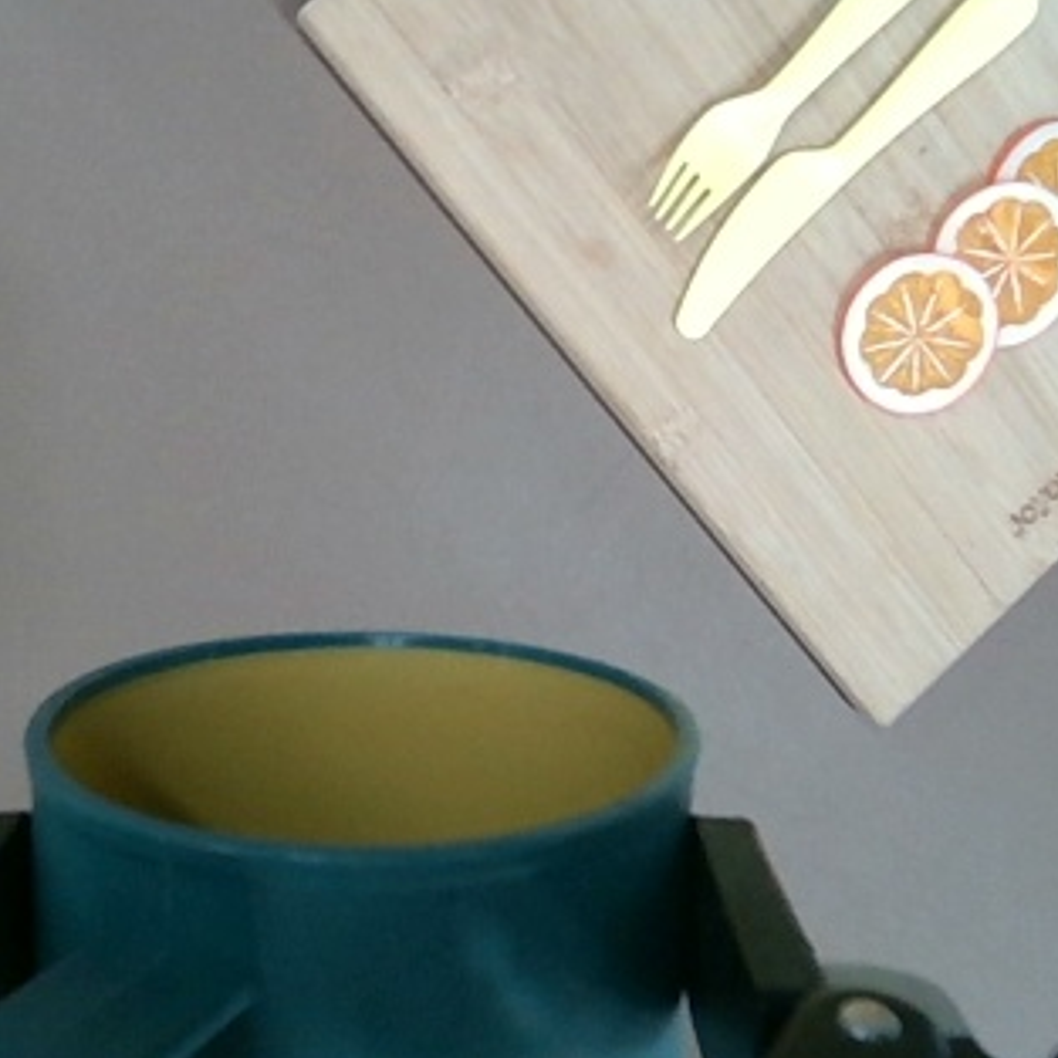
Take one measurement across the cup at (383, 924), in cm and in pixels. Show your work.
True size ≈ 6.7 cm
Edges: (38, 924), (681, 924)
Size in the image = 681 − 38 = 643 px
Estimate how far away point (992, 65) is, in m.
0.457
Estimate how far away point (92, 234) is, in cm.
41.1
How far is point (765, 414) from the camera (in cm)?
45.5
